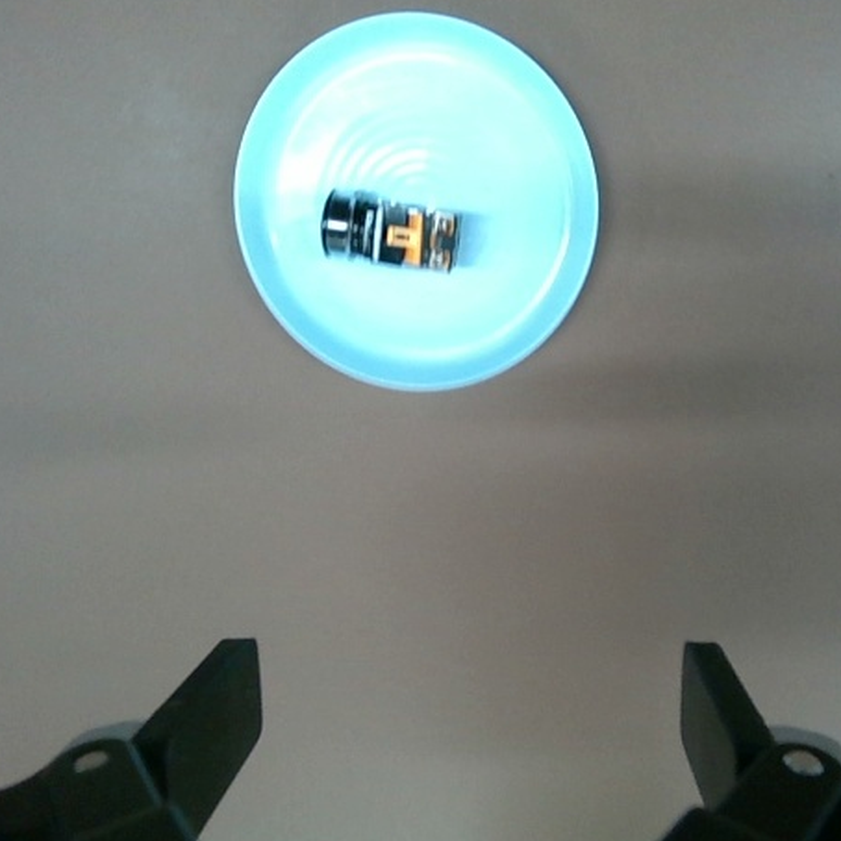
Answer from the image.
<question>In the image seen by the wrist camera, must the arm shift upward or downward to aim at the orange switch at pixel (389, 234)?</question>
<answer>Up.</answer>
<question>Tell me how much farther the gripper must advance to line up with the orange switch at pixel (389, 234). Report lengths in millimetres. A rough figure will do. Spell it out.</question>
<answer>One hundred ninety-seven millimetres.</answer>
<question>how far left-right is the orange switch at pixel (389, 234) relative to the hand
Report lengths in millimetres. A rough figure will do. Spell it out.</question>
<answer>Left fifty-one millimetres.</answer>
